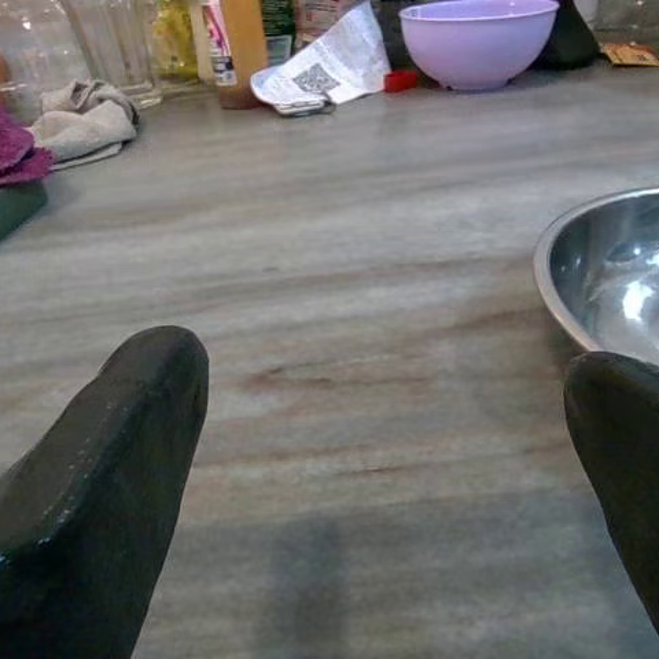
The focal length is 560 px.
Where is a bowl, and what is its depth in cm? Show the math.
Pixel: (470, 44)
Edges: (407, 45), (544, 45)
Apparent size = 544 - 407 = 137 px
Actual size ~ 11.8 cm
Depth = focal length * actual size / apparent size = 560 * 11.8 / 137 = 48.2 cm
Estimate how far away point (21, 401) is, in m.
0.191
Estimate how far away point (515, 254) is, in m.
0.245
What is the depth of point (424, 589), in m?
0.126
